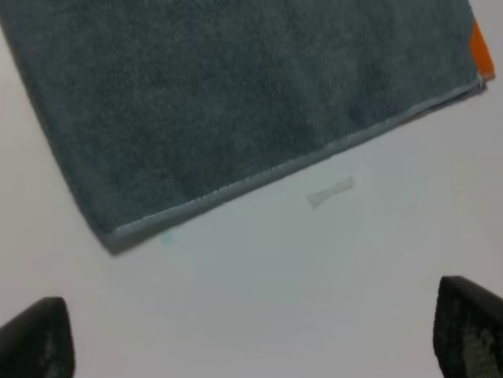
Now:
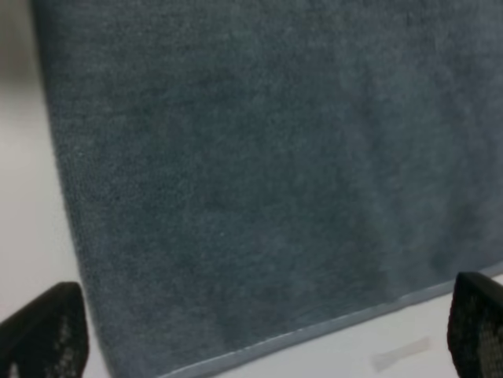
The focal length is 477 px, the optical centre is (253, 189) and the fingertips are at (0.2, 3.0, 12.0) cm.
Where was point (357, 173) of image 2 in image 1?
[278, 45]
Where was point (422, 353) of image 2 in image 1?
[348, 190]
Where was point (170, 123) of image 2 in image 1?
[108, 15]
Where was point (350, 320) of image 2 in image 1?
[287, 168]
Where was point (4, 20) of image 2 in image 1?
out of view
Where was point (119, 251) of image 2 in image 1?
[81, 127]
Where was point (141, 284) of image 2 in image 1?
[106, 153]
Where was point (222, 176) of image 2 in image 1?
[162, 58]
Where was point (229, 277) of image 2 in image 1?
[180, 141]
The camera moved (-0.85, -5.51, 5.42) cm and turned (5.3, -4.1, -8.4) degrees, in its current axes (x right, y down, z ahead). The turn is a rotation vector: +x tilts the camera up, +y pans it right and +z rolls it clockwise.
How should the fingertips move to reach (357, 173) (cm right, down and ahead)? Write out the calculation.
Match in image 1: (278, 45)
Lens distortion: small
Without the rotation = (278, 45) rotated by (-5.3, 4.1, 8.4) degrees = (329, 98)
Parallax in y = 98 − 173 = -75 px
Pixels from centre = 98 − 189 = -91 px
Depth = (focal length × move down − pixels from centre × move ahead) / parallax = (477 × (-5.51) − (-91) × 5.42) / (-75) = (-2628.27 − (-493.22)) / (-75) = -2135.05 / (-75) = 28.5 cm
Right of the camera = (x − centre x) × depth / focal length = (357 − 253) × 28.5 / 477 = 6.2 cm
Down from the camera = (y − centre y) × depth / focal length = (173 − 189) × 28.5 / 477 = -1.0 cm
Offset = (right, down, depth) − fingertips = (6.2, -1.0, 28.5) − (0.2, 3.0, 12.0) = (6.0, -4.0, 16.5) cm
Between the fingers? no
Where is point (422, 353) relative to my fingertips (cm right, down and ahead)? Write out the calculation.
Match in image 1: (348, 190)
Lens distortion: small
Without the rotation = (348, 190) rotated by (-5.3, 4.1, 8.4) degrees = (380, 251)
Parallax in y = 251 − 353 = -102 px
Pixels from centre = 251 − 189 = 62 px
Depth = (focal length × move down − pixels from centre × move ahead) / parallax = (477 × (-5.51) − 62 × 5.42) / (-102) = (-2628.27 − 336.04) / (-102) = -2964.31 / (-102) = 29.1 cm
Right of the camera ≈ 10.2 cm
Down from the camera ≈ 9.8 cm
Offset = (right, down, depth) − fingertips = (10.2, 9.8, 29.1) − (0.2, 3.0, 12.0) = (10.0, 6.8, 17.1) cm
Between the fingers? no
